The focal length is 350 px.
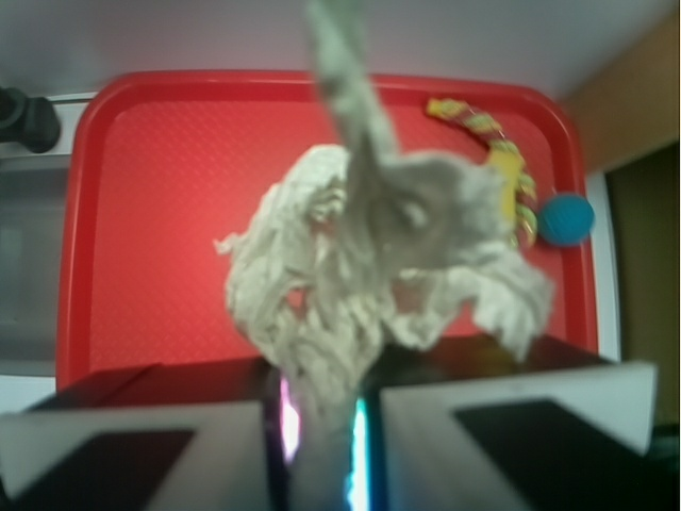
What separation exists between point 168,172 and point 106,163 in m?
0.05

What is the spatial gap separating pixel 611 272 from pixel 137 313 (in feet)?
1.28

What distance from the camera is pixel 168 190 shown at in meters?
0.27

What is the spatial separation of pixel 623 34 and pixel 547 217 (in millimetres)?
134

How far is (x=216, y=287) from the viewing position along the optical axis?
266 millimetres

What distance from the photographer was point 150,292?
26.4 centimetres

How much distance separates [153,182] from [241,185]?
69mm

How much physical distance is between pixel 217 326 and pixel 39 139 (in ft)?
0.70

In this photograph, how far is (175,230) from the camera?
269mm

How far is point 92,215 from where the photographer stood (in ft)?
0.87

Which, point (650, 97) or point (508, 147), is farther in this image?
point (508, 147)

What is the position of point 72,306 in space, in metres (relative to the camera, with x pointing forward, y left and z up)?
(0.254, 0.189, -0.034)

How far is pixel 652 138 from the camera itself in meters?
0.21

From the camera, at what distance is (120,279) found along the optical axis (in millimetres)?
263

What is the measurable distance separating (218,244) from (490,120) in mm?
235

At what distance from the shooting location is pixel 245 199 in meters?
0.27

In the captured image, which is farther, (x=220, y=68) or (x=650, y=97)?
(x=220, y=68)

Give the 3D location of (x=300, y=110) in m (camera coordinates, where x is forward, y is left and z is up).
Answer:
(0.283, 0.019, 0.122)

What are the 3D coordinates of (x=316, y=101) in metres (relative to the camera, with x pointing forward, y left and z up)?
(0.286, 0.006, 0.131)

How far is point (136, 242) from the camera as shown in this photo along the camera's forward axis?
0.875 feet
